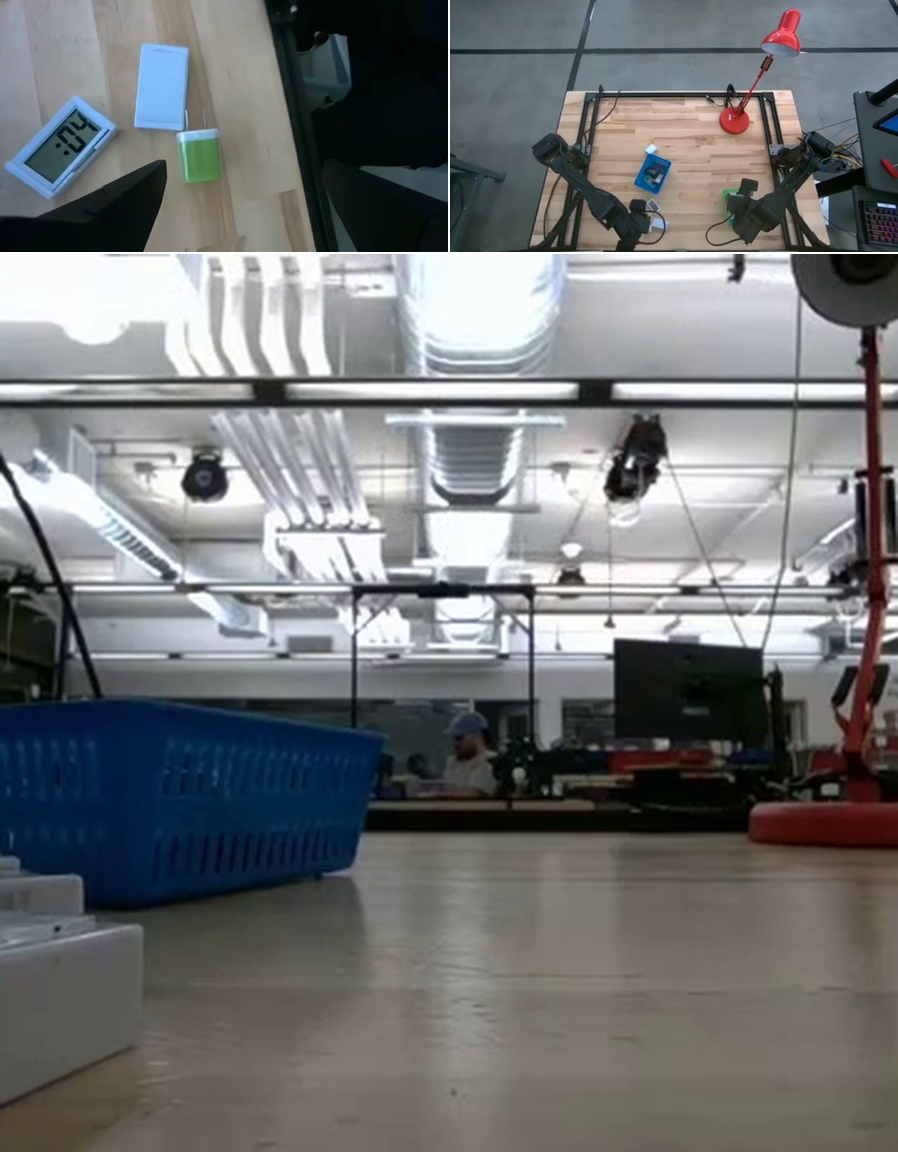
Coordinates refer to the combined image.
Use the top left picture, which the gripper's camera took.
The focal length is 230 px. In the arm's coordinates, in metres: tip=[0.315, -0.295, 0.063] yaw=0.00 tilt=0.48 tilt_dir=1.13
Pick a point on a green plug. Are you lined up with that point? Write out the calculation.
Green plug: pixel (199, 155)
Where the gripper would land: (219, 159)
Gap right in the picture ≈ -0.019 m
Gap up in the picture ≈ 0.005 m
Picture right, in the arm's axes = (cos(yaw), sin(yaw)) = (cos(0.00), sin(0.00)) = (1.000, 0.000)
Picture up, in the arm's axes = (-sin(yaw), cos(yaw)) = (0.000, 1.000)
Move = gap right × picture right + gap up × picture up = -0.019 × (1.000, 0.000) + 0.005 × (0.000, 1.000) = (-0.019, 0.005) m
Target = tip + move = (0.315, -0.295) + (-0.019, 0.005) = (0.296, -0.290) m
Distance to move = √((-0.019)² + 0.005²) = 0.01965 m
Lined up (within 0.02 m)? 0.01965 < 0.02, so yes
